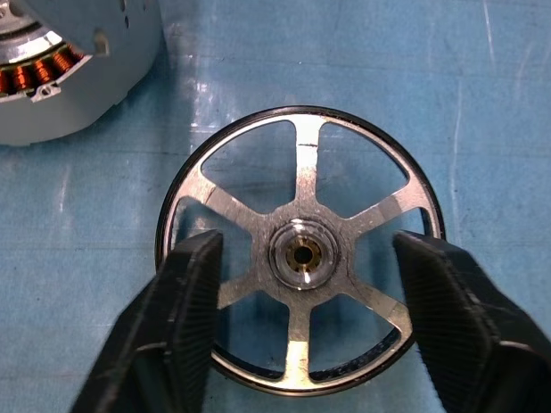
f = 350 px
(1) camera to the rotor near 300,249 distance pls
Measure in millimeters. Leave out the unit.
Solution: 99
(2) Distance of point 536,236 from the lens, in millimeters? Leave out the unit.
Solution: 145
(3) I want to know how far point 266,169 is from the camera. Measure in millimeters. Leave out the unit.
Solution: 131
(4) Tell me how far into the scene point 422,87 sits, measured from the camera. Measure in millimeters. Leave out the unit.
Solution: 154
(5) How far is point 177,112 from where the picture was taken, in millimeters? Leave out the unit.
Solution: 133
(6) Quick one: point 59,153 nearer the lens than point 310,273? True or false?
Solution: False
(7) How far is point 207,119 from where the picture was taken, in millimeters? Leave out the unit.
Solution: 134
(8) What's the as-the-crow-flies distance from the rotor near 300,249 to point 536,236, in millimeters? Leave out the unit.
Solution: 110
